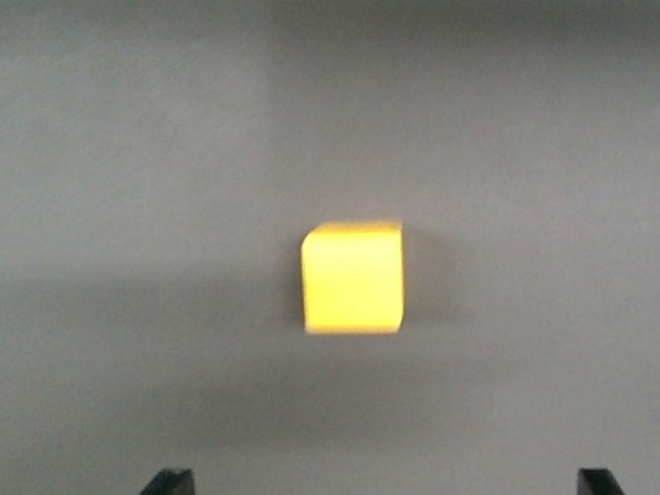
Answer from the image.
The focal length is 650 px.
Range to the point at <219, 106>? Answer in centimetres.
38.7
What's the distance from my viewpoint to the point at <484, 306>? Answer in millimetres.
384
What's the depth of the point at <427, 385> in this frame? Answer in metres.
0.395
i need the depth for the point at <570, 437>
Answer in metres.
0.389
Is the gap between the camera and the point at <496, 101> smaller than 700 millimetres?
Yes
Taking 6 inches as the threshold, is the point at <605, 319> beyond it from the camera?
Yes
